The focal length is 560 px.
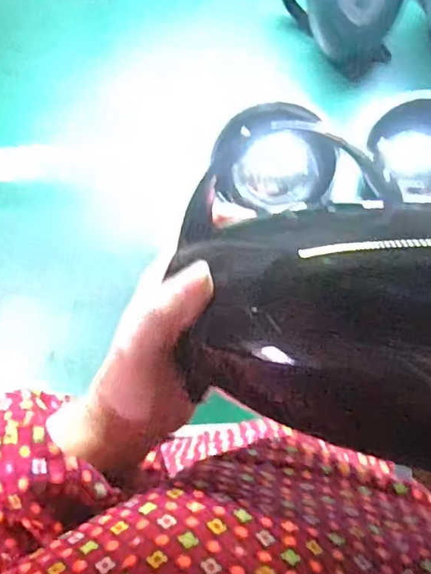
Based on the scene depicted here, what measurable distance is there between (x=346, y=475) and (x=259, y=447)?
0.057 metres

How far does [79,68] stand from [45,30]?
6.0 centimetres

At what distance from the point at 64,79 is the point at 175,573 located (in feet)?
2.249

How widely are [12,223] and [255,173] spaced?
0.354 m

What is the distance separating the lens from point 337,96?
2.496 feet

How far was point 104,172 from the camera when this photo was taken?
0.779 m

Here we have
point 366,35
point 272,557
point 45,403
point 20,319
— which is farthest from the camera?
point 20,319

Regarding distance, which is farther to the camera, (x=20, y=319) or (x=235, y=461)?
(x=20, y=319)

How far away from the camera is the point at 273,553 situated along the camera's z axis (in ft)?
0.832

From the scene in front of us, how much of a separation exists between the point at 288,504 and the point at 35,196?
1.902 ft

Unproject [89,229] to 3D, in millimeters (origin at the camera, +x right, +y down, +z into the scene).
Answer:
(-167, -79, 776)

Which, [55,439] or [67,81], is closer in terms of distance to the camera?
[55,439]

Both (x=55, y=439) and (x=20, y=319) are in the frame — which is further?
(x=20, y=319)

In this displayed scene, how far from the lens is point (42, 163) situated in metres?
0.770

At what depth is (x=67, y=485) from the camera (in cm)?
30.0

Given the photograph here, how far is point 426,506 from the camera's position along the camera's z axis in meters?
0.326

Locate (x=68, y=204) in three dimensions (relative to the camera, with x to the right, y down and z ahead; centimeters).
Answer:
(-19.1, -11.0, 76.7)

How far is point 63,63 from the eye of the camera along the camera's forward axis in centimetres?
76.3

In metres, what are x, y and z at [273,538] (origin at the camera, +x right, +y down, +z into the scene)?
(0.028, 0.116, 0.262)

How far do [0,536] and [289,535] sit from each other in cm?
14.8

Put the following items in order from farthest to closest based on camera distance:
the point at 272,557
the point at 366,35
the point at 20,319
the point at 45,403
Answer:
1. the point at 20,319
2. the point at 366,35
3. the point at 45,403
4. the point at 272,557

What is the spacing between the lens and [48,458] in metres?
0.300

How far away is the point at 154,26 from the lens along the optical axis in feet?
2.468
